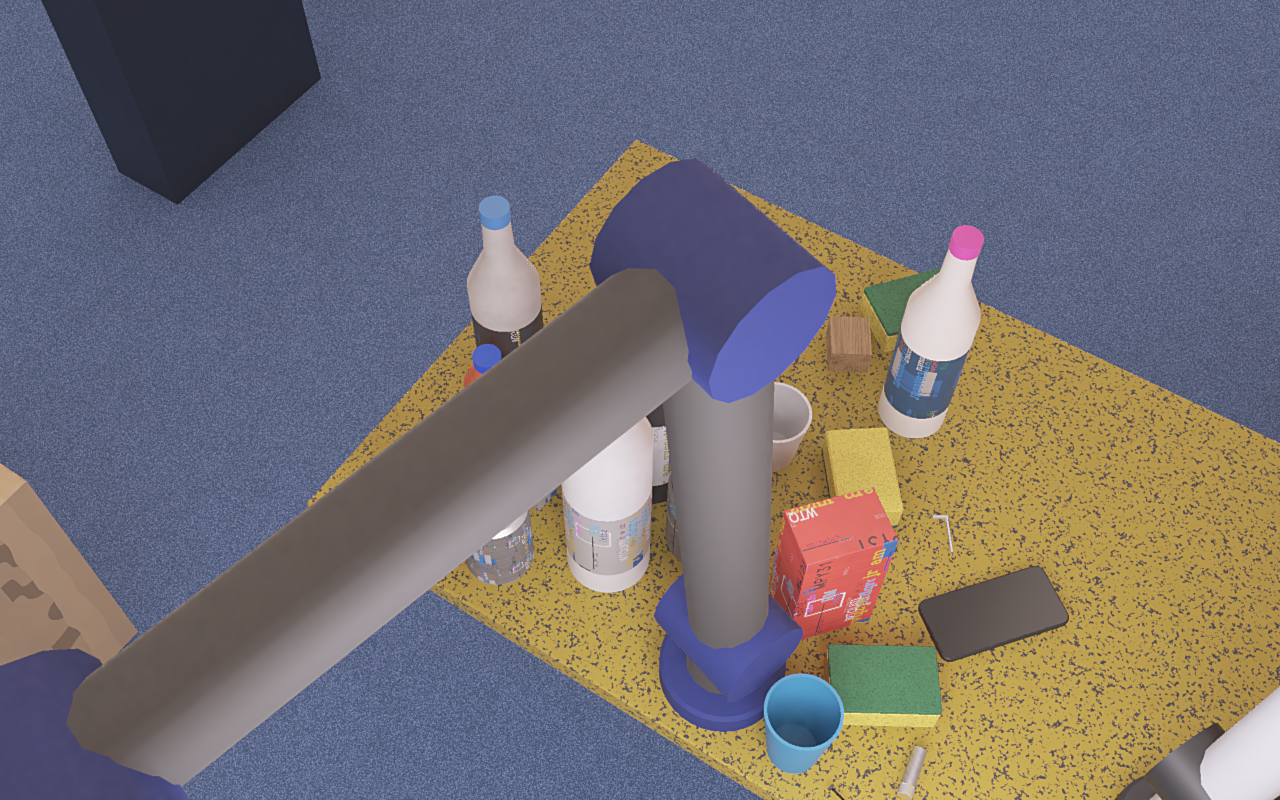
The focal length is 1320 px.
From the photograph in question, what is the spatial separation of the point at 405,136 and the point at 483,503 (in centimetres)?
219.0

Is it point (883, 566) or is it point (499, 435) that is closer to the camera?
point (499, 435)

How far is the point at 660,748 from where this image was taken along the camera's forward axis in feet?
6.649

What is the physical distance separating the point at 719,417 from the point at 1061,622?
702mm

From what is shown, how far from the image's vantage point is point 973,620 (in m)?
1.361

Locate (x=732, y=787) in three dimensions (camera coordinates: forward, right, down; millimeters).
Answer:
(1994, 140, 586)

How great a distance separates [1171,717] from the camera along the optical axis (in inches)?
51.71

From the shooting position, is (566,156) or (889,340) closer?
(889,340)

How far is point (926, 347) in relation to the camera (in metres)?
1.359

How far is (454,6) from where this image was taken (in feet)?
9.780

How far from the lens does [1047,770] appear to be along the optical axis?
1.282 metres

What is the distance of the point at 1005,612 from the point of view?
4.483 ft

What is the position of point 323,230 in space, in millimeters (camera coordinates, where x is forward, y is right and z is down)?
(2605, -625, -335)

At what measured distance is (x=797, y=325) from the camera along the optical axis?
741mm

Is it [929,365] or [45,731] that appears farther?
[929,365]

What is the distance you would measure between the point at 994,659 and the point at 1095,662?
0.103m

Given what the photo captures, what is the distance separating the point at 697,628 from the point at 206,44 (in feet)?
5.928
